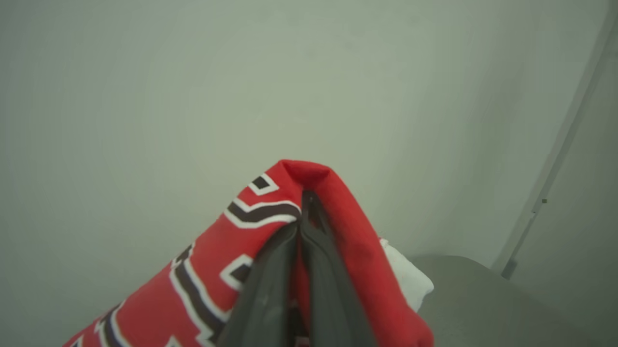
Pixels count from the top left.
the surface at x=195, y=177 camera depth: 45.7 centimetres.
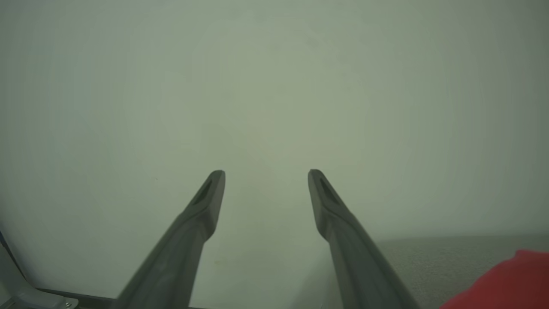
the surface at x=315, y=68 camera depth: 31.8 centimetres.
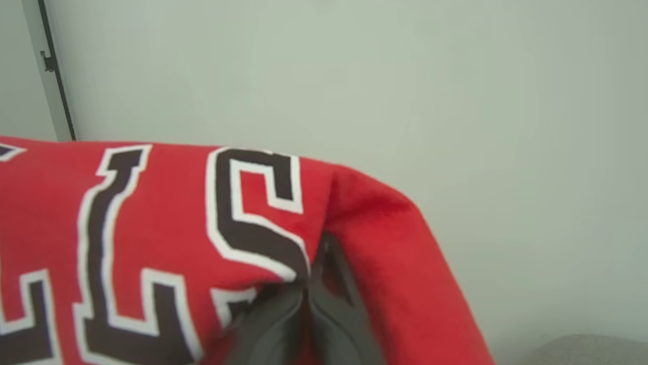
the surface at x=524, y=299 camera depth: 50.5 centimetres.
